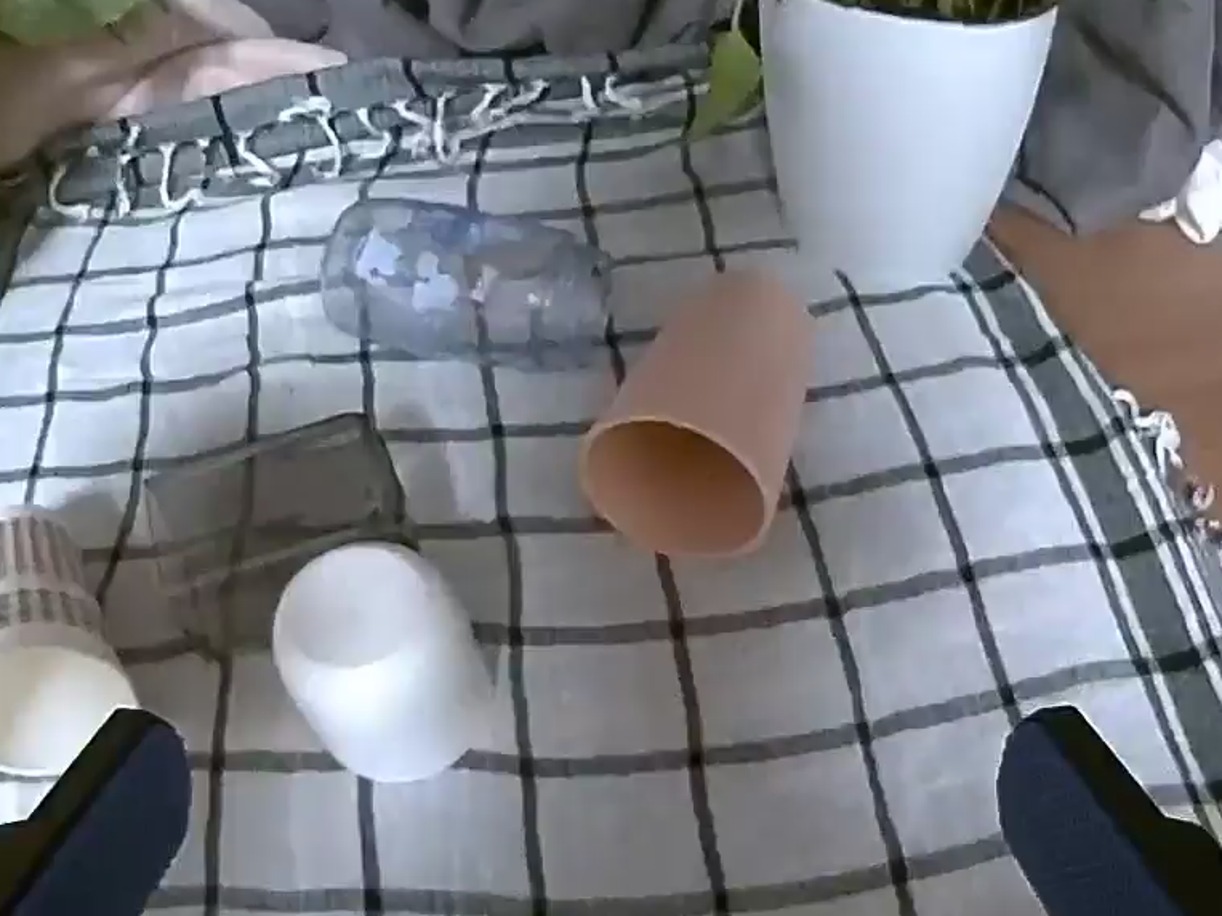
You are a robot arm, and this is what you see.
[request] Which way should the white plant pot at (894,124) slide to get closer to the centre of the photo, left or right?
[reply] left
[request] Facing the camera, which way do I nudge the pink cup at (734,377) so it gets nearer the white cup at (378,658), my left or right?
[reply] right
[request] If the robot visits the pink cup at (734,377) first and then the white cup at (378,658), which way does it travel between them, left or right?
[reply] left
